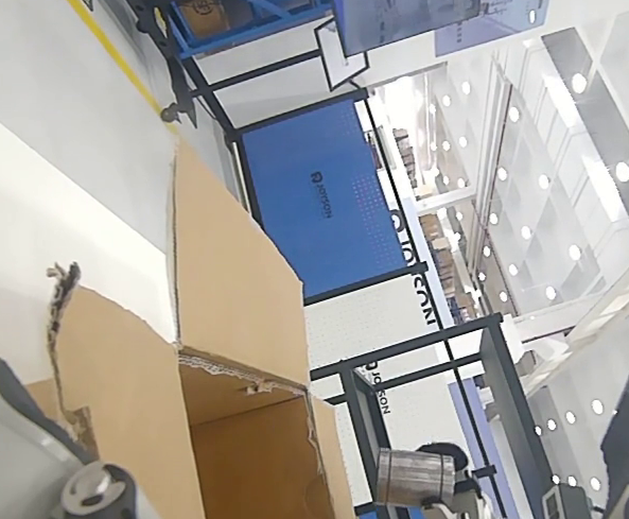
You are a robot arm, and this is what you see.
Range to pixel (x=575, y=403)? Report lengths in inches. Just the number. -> 205.3
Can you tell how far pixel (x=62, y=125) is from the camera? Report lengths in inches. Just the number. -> 74.4
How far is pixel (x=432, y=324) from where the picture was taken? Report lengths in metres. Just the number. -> 3.209
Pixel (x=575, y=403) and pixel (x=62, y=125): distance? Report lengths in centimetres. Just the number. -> 541.1
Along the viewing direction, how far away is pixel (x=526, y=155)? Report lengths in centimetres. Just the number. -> 528.5
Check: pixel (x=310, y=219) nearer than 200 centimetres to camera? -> no
